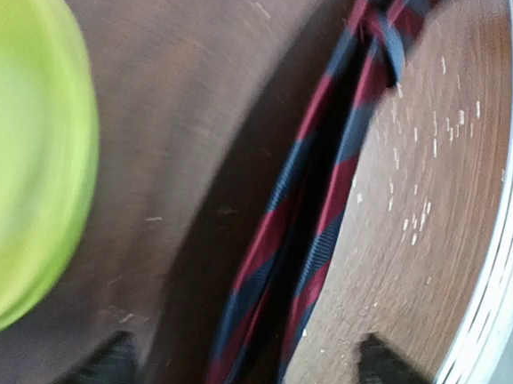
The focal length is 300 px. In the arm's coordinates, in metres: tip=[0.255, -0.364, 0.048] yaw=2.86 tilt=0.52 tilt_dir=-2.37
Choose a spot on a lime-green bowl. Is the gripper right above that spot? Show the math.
Lime-green bowl: at (26, 122)
Going straight down, the gripper lands at: (224, 314)
Offset right in the picture ≈ -0.084 m
Offset up in the picture ≈ 0.082 m
Picture right, in the arm's axes = (cos(yaw), sin(yaw)) = (cos(2.86), sin(2.86)) = (-0.961, 0.278)
Picture up, in the arm's axes = (-sin(yaw), cos(yaw)) = (-0.278, -0.961)
Move = offset right × picture right + offset up × picture up = -0.084 × (-0.961, 0.278) + 0.082 × (-0.278, -0.961) = (0.058, -0.102) m
Target = tip + move = (0.255, -0.364) + (0.058, -0.102) = (0.313, -0.466) m
Length of the move = √(0.058² + (-0.102)²) = 0.117 m
Lined up (within 0.02 m)? 0.117 ≥ 0.02, so no
